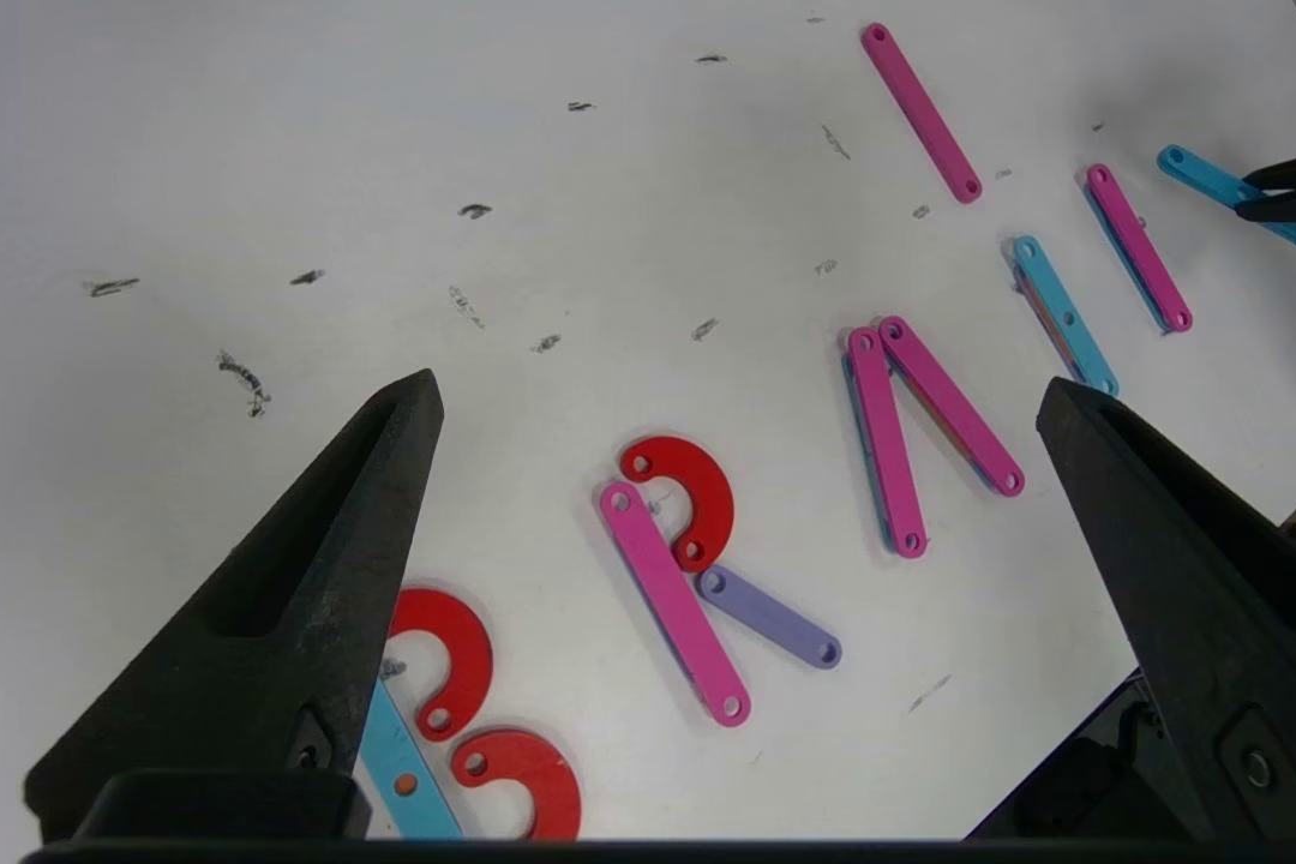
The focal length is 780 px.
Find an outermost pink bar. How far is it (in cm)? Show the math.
Location: (1105, 193)
Opposite edges: (1092, 167), (1183, 330)
Apparent size = √((1183 - 1092)² + (330 - 167)²) = 187 px
Physical size ≈ 13.0 cm
Distance from the camera = focal length × physical size / apparent size = 780 × 13.0 / 187 = 54.2 cm
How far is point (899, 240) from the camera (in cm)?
47.3
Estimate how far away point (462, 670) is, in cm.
34.0
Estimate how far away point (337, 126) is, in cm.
37.7
